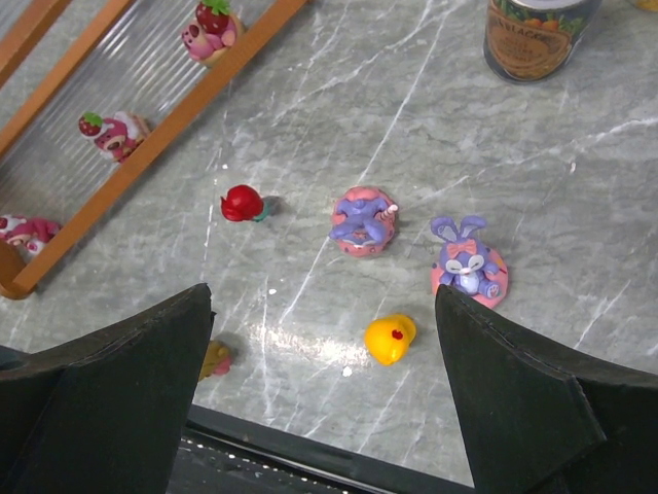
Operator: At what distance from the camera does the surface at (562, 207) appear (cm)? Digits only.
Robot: 33.2
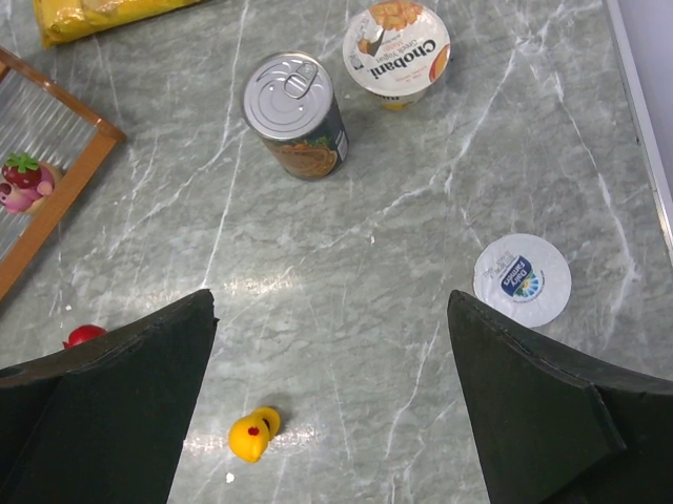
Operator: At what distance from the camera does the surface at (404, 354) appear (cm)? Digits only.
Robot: 38.5
